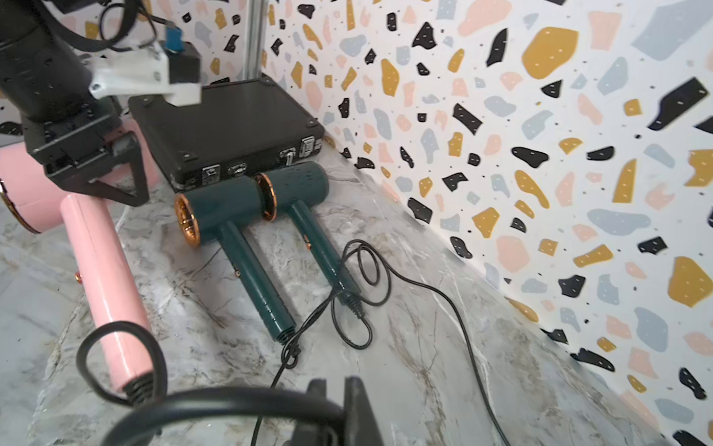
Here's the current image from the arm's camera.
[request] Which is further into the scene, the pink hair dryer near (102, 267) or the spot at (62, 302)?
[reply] That would be the spot at (62, 302).
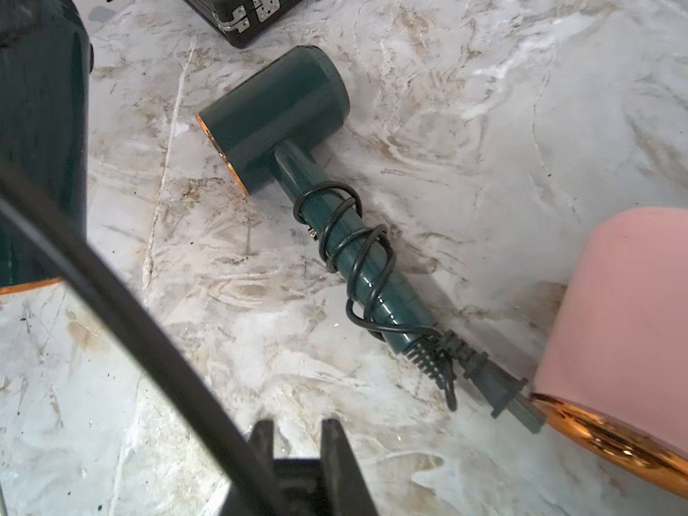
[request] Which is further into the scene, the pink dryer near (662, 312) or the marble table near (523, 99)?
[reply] That would be the marble table.
